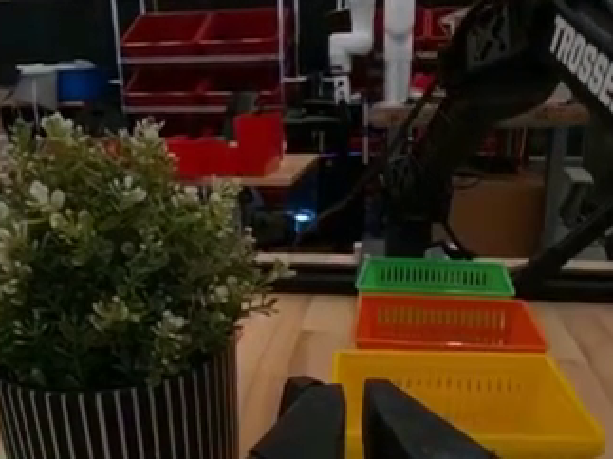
Query: Which way does the potted plant travel if it's shoved inward, toward the photo's middle, left or right?
Result: Right
Query: To slide the potted plant toward the centre of the photo, which side of it should I push, left or right?
Result: Left
